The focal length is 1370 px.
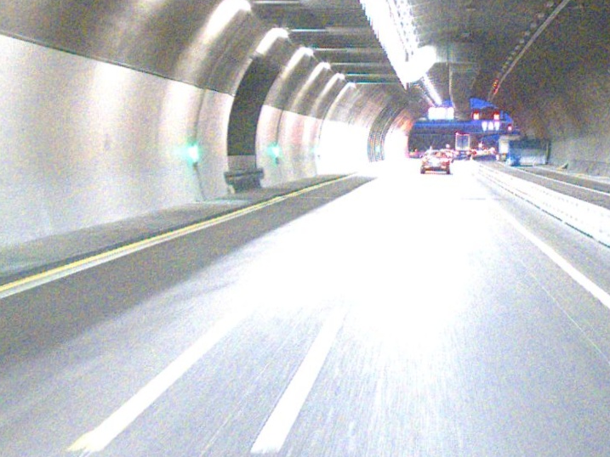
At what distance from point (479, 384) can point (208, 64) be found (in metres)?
28.6

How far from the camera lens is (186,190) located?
36.1m

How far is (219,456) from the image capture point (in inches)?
273

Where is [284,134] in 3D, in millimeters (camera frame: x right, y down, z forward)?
(-895, -3942, 61005)

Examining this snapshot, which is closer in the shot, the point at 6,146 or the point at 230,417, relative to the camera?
the point at 230,417

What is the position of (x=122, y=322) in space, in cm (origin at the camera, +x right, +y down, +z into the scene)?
(-160, 78, 1244)

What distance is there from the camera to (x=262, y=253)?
20264 mm

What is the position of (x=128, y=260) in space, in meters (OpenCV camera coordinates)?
(-2.39, 0.40, 19.11)

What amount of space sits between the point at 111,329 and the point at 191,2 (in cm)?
1946

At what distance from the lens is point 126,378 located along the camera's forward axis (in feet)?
31.1

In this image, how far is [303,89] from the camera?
61774mm

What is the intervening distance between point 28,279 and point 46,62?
7135 millimetres

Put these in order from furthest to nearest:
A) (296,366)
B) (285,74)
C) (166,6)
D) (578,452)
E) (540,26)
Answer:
(540,26) > (285,74) > (166,6) > (296,366) > (578,452)

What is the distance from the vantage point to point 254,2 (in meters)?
35.4

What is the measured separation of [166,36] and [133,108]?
170 cm

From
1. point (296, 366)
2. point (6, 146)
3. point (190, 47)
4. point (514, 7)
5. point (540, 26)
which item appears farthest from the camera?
point (540, 26)

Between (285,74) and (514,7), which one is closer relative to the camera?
(285,74)

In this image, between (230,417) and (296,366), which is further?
(296,366)

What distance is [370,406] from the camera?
8.27 metres

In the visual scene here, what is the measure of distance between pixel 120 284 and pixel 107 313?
9.07 ft

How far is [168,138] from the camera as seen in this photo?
3430 cm

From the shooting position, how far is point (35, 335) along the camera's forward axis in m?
11.5

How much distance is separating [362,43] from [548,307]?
37.4 metres
